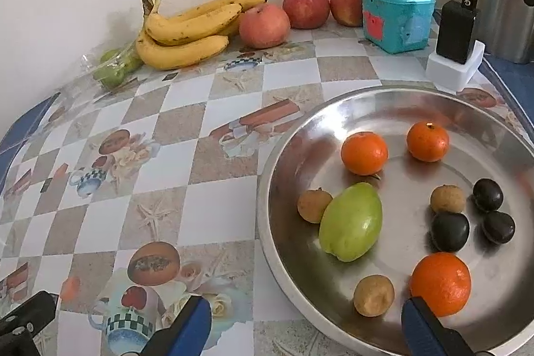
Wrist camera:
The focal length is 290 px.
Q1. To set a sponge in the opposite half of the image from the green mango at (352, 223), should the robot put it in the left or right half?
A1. Left

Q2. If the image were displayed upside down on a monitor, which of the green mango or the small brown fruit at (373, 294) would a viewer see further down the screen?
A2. The green mango

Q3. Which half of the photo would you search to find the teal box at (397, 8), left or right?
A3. Right

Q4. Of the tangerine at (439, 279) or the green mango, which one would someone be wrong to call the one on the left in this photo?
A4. The tangerine

